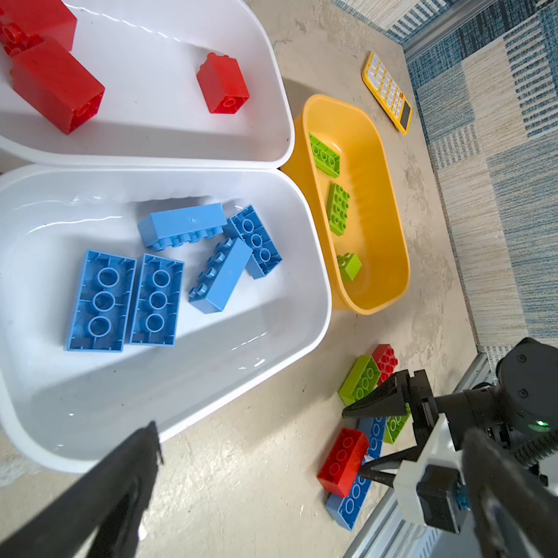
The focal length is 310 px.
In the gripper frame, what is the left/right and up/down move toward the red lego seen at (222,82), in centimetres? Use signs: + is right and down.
(-8.2, -10.4)
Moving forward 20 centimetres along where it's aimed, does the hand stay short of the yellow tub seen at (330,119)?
yes
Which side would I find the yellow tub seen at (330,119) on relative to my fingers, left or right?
right
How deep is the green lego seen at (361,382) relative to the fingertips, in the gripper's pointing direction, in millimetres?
234
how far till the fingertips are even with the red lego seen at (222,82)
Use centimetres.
28.5
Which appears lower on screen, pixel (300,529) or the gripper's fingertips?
pixel (300,529)
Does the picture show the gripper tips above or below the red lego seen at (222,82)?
below
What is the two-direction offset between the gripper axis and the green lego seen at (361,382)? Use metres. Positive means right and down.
(0.068, 0.211)
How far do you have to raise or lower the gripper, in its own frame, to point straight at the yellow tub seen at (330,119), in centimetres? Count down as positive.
-7.0
